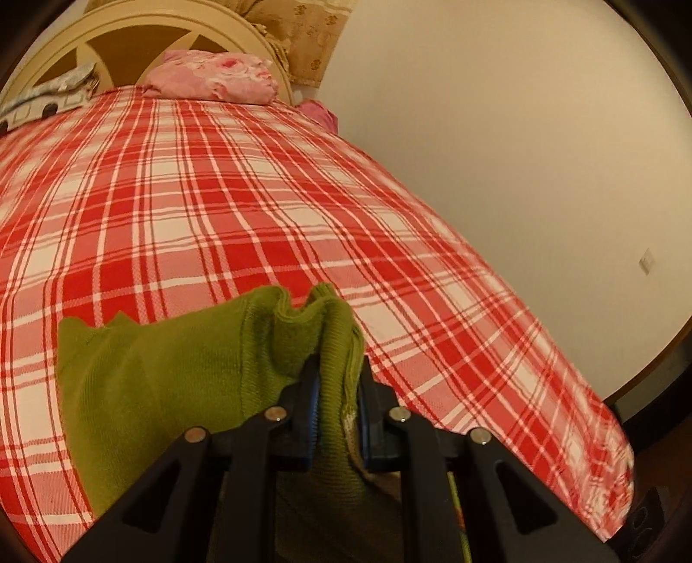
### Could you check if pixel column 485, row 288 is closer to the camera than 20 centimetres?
nope

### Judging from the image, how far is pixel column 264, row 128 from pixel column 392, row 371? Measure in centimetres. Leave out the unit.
63.4

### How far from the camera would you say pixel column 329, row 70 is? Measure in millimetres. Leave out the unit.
1143

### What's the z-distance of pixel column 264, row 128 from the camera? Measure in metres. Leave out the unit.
0.553

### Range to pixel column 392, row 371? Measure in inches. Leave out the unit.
8.5

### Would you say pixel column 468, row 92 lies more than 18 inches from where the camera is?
yep

